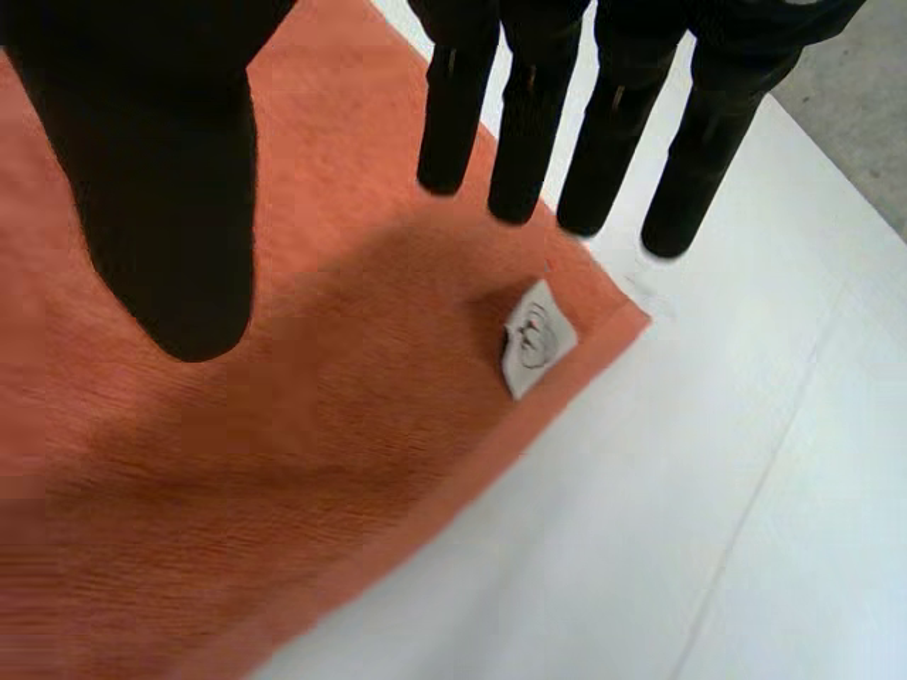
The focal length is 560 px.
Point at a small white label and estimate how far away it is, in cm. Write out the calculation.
Pixel: (536, 335)
Edges: (509, 319), (553, 365)
Size in the image = √((553 − 509)² + (365 − 319)²) = 64 px
Real size ≈ 2.8 cm
Distance from the camera = focal length × real size / size in the image = 560 × 2.8 / 64 = 24.5 cm
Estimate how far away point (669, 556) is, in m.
0.23
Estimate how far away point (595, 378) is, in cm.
25.1
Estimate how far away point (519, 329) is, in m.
0.24
